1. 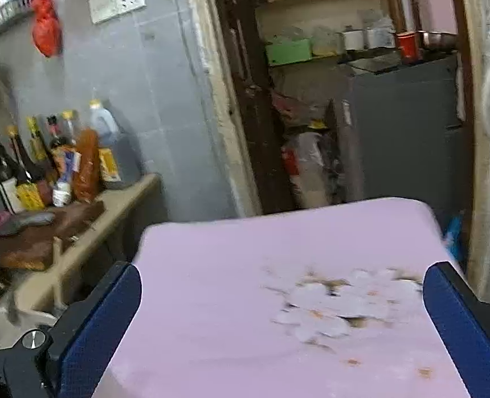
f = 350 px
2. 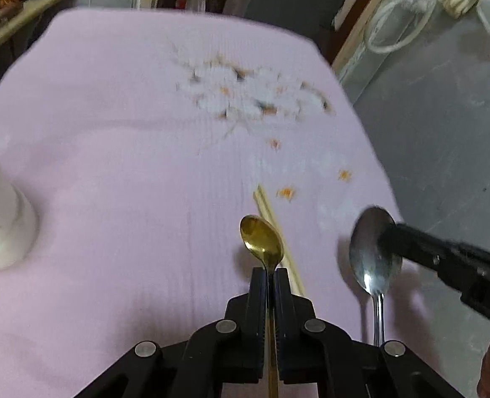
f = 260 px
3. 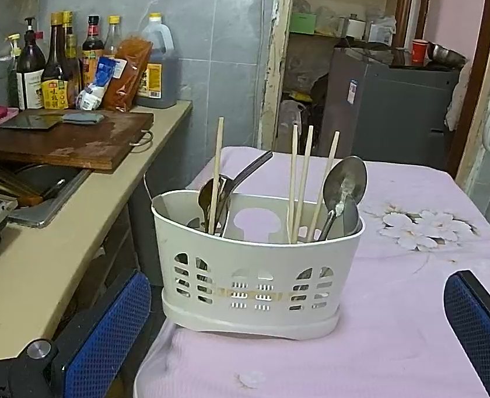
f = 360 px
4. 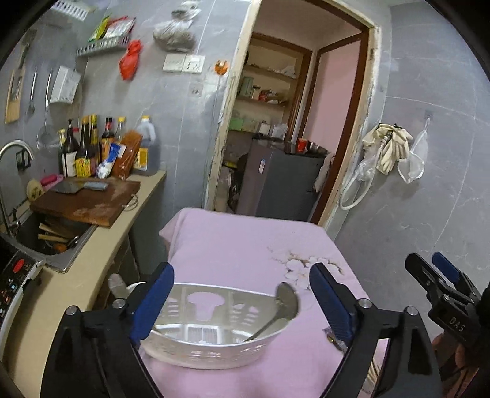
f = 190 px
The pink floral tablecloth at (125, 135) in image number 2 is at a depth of 0.19 m.
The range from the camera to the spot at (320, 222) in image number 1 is 0.56 m.
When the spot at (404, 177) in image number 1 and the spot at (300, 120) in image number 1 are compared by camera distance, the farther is the spot at (300, 120) in image number 1.
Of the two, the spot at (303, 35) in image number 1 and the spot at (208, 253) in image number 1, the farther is the spot at (303, 35) in image number 1.
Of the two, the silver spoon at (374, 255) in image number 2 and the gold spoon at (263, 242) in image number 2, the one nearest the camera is the gold spoon.
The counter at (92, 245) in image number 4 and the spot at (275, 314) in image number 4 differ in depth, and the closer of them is the spot at (275, 314) in image number 4.
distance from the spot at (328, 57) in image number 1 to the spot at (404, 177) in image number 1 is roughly 1.04 m
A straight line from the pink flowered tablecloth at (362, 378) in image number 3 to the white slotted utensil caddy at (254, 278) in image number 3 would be 0.14 m long.
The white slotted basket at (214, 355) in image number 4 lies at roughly 0.17 m from the camera.
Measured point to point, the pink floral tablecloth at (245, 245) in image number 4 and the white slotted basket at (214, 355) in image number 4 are 0.33 m apart.
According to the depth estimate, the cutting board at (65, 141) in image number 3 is 0.64 m from the camera.
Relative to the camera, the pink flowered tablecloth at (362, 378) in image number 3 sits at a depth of 0.30 m.
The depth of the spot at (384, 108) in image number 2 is 0.78 m.
